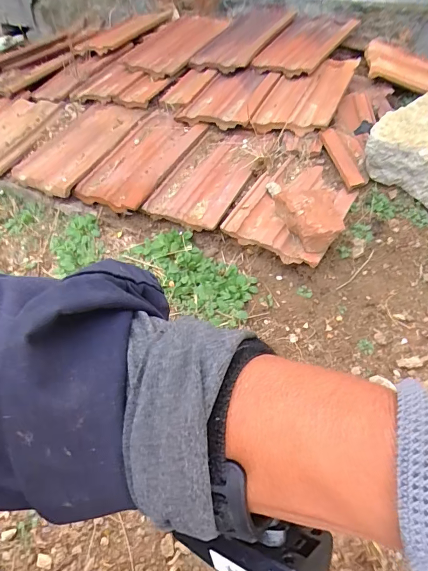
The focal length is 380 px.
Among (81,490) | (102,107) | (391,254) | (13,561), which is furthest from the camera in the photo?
(102,107)

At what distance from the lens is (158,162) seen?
94.0 centimetres

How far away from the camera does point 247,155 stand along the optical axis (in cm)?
91.4

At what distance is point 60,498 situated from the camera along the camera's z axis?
163mm

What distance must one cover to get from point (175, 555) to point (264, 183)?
28.27 inches

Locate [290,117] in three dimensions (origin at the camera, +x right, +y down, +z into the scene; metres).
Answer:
(0.188, -0.414, 0.939)

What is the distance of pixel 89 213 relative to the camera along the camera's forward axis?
0.941m

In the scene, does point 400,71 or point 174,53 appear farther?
point 174,53

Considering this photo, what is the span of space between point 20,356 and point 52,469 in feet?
0.161

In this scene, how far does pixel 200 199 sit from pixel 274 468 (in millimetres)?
803

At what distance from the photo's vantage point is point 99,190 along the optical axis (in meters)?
0.949

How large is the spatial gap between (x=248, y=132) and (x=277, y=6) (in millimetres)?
795

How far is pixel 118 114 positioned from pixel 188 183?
40.6 centimetres

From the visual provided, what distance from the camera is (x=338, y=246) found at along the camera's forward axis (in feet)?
2.538

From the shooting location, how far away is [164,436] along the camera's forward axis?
5.02 inches

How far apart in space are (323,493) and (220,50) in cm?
127.0

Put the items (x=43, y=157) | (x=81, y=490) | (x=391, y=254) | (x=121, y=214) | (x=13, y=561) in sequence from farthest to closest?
(x=43, y=157) > (x=121, y=214) > (x=391, y=254) > (x=13, y=561) > (x=81, y=490)

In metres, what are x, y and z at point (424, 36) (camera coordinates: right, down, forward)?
(0.630, -0.745, 1.143)

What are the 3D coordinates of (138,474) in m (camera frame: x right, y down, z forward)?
(-0.026, 0.066, 0.132)

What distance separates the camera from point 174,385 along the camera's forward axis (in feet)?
0.437

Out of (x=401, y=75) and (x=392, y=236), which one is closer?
(x=392, y=236)

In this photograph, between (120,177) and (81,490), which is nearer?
(81,490)

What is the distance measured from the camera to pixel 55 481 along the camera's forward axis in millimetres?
156
